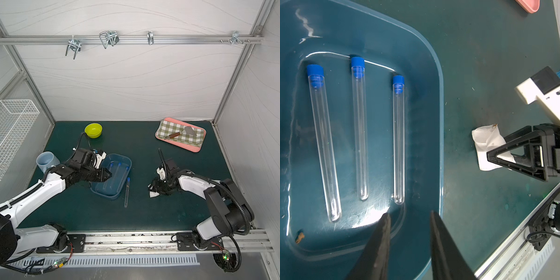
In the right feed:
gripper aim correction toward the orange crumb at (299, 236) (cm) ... left: 11; down: 7
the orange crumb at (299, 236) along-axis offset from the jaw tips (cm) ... 4
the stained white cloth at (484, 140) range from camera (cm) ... 27
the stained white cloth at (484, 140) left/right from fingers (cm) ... right: 13
